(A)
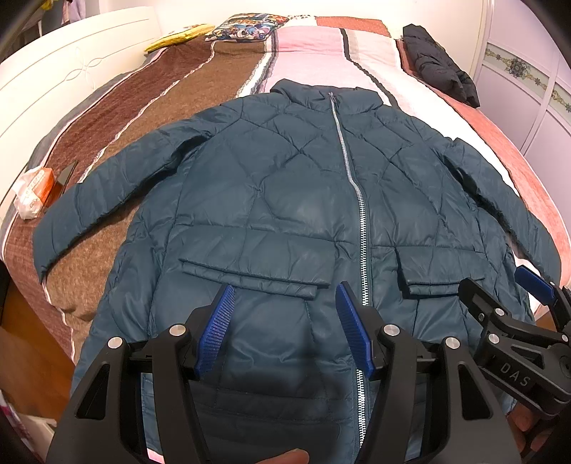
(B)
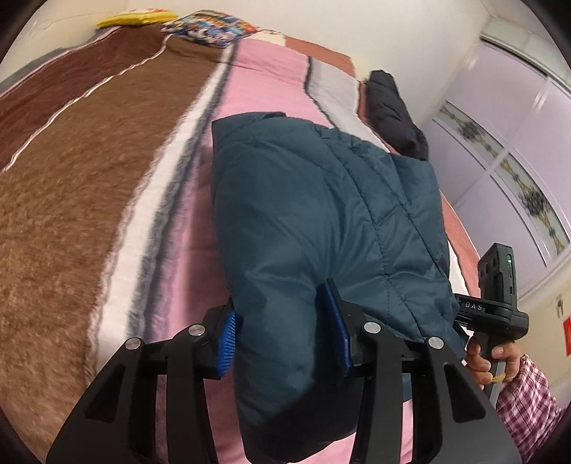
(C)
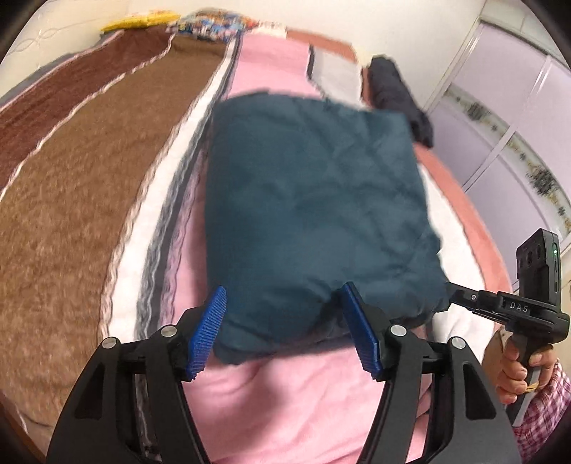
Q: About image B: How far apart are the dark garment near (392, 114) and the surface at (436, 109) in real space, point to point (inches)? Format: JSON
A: {"value_in": 46.1}
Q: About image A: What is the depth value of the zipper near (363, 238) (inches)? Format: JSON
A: {"value_in": 8.4}
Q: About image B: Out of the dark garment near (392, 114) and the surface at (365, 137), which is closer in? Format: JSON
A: {"value": "surface at (365, 137)"}
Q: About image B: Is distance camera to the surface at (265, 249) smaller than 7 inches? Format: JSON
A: {"value": true}
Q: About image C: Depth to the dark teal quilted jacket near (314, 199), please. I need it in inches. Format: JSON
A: {"value_in": 5.8}
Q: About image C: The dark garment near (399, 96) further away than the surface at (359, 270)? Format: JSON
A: {"value": true}
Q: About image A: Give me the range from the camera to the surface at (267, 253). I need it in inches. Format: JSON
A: {"value_in": 7.8}
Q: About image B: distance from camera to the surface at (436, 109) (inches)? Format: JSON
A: {"value_in": 56.4}
